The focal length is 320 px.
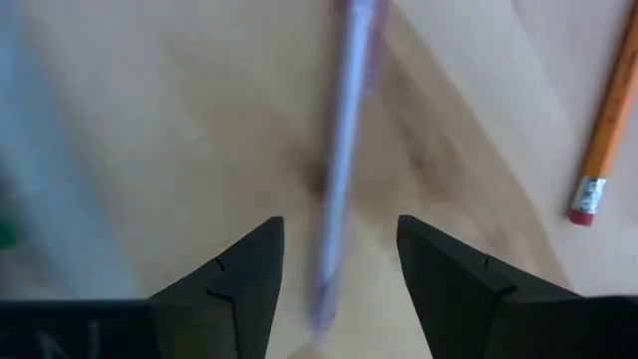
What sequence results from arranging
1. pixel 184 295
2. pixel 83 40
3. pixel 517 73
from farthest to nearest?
pixel 517 73 > pixel 83 40 > pixel 184 295

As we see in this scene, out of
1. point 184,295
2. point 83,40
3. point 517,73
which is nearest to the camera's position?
point 184,295

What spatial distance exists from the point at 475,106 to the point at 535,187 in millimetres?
45

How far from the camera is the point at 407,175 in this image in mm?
126

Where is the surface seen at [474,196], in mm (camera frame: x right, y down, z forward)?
(64, 7, 131)

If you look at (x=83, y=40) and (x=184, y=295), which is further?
(x=83, y=40)

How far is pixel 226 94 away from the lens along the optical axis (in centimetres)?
11.2

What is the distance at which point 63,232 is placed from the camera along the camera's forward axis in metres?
0.113

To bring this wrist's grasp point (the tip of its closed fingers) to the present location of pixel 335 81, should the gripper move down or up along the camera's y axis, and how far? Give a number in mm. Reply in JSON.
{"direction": "up", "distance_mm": 54}

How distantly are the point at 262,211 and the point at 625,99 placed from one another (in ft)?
0.484

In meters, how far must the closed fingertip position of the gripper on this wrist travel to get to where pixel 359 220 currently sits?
0.018

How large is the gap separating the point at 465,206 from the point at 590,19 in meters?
0.087

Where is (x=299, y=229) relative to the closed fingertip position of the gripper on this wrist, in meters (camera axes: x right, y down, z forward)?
(-0.017, 0.000, 0.014)

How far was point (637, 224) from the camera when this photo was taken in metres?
0.145

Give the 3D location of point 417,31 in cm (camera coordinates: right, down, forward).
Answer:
(3.6, -5.4, 11.6)

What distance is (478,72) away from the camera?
0.122 meters

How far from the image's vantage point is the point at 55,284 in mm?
116

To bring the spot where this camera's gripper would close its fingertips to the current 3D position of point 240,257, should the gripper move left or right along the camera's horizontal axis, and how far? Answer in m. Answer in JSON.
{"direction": "left", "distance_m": 0.028}

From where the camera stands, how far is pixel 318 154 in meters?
0.119

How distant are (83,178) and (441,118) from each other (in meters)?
0.131

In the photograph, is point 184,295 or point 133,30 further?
point 133,30

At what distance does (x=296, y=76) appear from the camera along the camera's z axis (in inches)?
4.47

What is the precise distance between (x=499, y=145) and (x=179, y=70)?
123mm

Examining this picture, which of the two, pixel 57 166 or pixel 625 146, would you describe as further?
pixel 625 146

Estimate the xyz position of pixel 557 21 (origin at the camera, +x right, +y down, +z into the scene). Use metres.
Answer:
(0.092, -0.061, 0.123)

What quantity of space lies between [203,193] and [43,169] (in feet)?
0.175

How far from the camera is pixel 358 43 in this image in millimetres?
111
